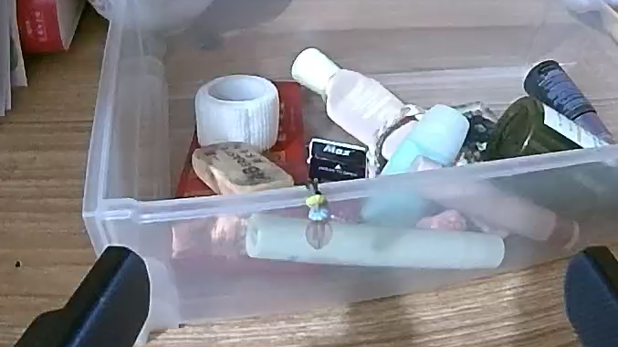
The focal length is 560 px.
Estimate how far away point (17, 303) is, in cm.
18.8
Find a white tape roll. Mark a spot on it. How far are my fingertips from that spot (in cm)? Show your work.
Where the fingertips would meet: at (357, 246), depth ≈ 13.1 cm
White tape roll: at (238, 109), depth ≈ 23.6 cm
Forward = object depth - fingertip depth = 23.6 - 13.1 = 10.5 cm
Right of the fingertips ≈ -5.1 cm
Down from the fingertips ≈ -3.1 cm
Distance = sqrt(forward^2 + right^2 + down^2) = sqrt(10.5^2 + (-5.1)^2 + (-3.1)^2) = 12.1 cm
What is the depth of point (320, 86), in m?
0.30
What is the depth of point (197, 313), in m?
0.19
